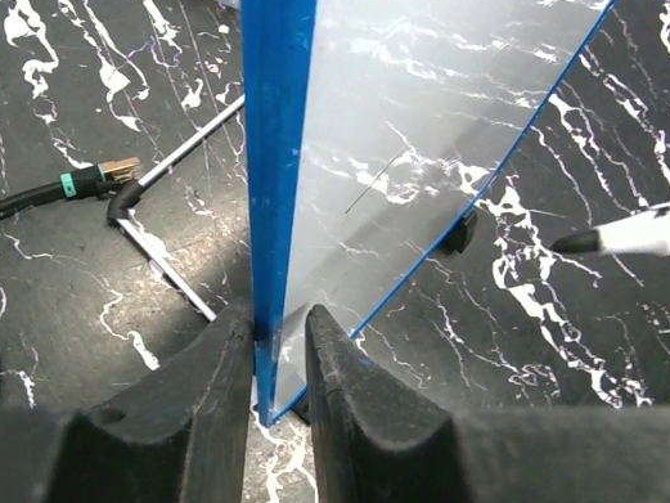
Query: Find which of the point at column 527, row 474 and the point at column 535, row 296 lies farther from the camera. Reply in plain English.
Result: The point at column 535, row 296, it's more distant.
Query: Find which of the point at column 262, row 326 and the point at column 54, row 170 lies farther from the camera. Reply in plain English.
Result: The point at column 54, row 170, it's more distant.
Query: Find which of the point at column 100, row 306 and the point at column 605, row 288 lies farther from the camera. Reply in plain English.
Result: The point at column 605, row 288, it's more distant.
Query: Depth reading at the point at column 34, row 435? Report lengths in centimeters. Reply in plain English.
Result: The point at column 34, row 435 sits about 3.0 cm away.
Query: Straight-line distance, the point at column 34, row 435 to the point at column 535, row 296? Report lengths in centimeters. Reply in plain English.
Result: Looks like 39.8 cm.
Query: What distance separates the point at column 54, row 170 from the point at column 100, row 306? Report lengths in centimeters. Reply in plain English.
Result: Somewhere around 8.2 cm.
